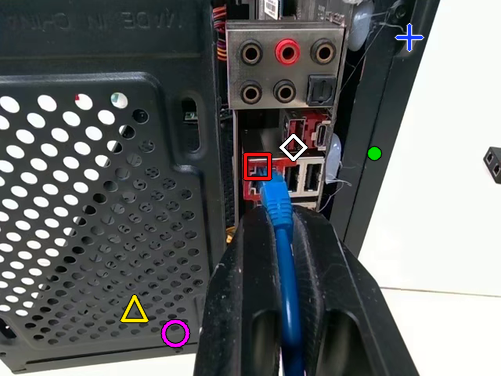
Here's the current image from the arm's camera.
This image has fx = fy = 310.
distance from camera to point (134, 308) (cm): 16.9
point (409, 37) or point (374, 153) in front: point (409, 37)
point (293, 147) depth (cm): 13.0
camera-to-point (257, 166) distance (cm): 12.9
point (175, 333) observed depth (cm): 18.7
